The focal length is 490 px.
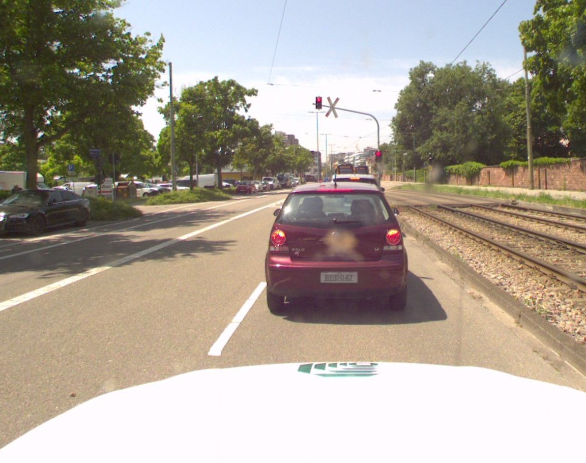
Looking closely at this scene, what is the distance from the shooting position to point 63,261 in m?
10.1

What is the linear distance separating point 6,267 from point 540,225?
13337 millimetres

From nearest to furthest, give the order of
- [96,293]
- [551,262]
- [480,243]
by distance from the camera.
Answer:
1. [96,293]
2. [551,262]
3. [480,243]

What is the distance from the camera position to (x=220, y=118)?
50.4 m

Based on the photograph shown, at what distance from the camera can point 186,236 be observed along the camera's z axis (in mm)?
13343

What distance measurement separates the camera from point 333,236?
5320mm

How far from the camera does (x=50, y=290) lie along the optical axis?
23.8 ft

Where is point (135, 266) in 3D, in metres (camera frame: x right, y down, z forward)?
(-2.69, 0.57, 8.92)

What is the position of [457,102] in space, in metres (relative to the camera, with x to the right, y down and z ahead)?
(23.25, -17.88, 66.17)

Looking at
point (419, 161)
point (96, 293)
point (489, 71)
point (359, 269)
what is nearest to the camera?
point (359, 269)

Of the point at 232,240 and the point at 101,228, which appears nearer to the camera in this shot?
the point at 232,240

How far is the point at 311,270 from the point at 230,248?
6.18m

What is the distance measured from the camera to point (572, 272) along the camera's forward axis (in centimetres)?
687

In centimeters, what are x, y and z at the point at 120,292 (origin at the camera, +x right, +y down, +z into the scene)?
(-229, 78, 701)

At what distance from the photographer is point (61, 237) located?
15.6 meters

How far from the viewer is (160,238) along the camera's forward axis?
13.3 m

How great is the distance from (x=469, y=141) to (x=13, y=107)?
54.8m

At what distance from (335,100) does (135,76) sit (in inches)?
462

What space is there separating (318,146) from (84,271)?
5774 cm

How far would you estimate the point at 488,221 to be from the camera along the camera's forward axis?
51.0ft

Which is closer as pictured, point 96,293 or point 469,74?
point 96,293

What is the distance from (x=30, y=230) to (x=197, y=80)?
27747 mm

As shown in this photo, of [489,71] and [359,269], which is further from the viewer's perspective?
[489,71]
